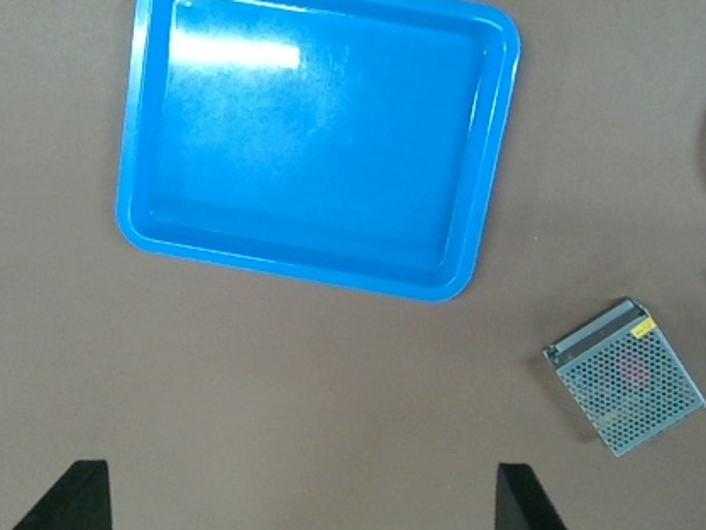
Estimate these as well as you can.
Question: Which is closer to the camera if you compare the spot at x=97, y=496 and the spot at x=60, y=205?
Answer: Depth-wise, of the spot at x=97, y=496 and the spot at x=60, y=205, the nearer is the spot at x=97, y=496.

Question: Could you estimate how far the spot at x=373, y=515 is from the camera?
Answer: The spot at x=373, y=515 has a depth from the camera of 69.7 cm.

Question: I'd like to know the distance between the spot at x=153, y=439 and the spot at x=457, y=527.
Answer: The straight-line distance between the spot at x=153, y=439 and the spot at x=457, y=527 is 33.3 cm.

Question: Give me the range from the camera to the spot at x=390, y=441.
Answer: The range from the camera to the spot at x=390, y=441 is 67.7 cm.

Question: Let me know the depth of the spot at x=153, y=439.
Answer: The depth of the spot at x=153, y=439 is 68.2 cm.

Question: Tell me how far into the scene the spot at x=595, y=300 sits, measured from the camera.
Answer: In this image, the depth of the spot at x=595, y=300 is roughly 63.8 cm.

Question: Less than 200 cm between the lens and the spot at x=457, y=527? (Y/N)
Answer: Y.

